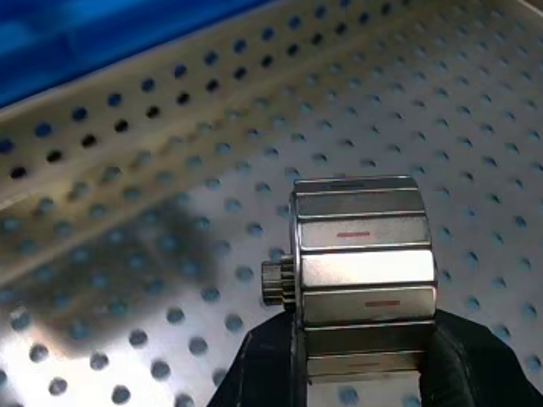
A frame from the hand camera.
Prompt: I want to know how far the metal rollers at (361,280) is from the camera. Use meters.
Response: 0.091 meters

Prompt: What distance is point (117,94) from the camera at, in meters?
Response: 0.253 meters

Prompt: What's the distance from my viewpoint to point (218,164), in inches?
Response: 9.9 inches

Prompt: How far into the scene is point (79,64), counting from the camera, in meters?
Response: 0.239 meters

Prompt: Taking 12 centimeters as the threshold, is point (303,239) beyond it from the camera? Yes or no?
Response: no

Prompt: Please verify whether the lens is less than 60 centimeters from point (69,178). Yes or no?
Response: yes

